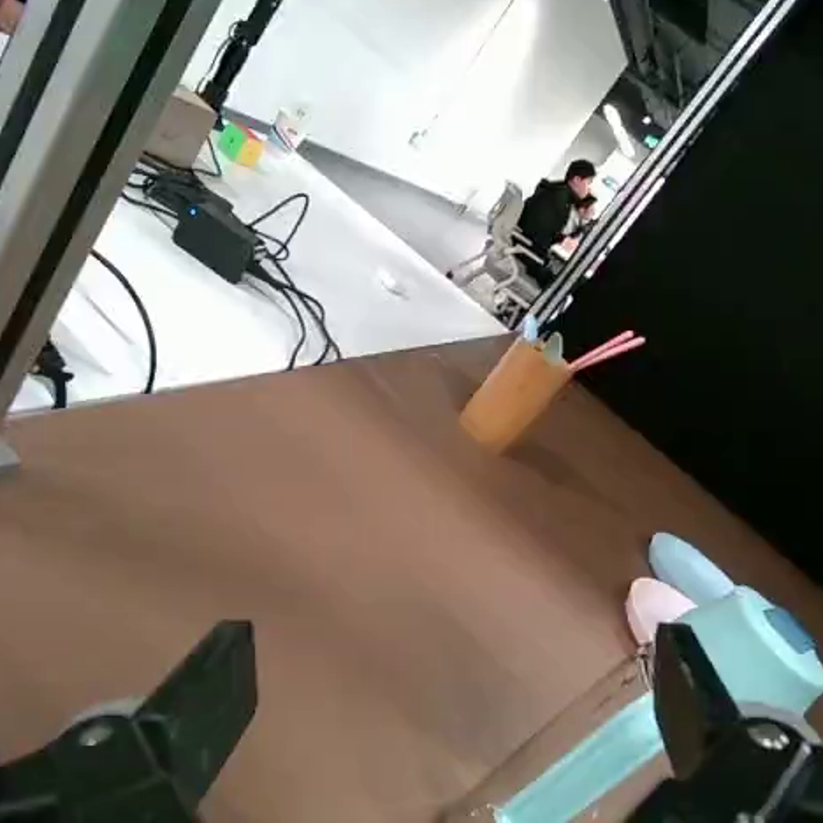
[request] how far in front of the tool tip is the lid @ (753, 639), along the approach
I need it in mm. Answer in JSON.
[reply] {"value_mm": 116}
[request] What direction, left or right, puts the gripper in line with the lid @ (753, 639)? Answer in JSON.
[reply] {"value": "right"}
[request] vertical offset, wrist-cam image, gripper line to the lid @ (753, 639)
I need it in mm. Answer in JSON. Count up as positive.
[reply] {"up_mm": -57}
